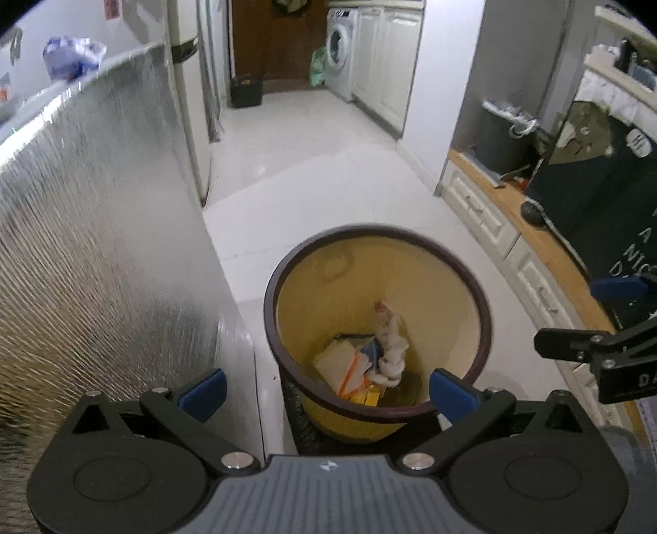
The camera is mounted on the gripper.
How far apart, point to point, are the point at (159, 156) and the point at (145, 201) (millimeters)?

83 mm

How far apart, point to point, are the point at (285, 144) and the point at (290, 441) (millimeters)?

1528 mm

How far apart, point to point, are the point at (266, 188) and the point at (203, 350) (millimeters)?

1089 mm

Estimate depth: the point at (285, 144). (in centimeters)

158.2 cm

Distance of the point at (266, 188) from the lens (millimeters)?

1300 mm

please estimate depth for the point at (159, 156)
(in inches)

11.1 in

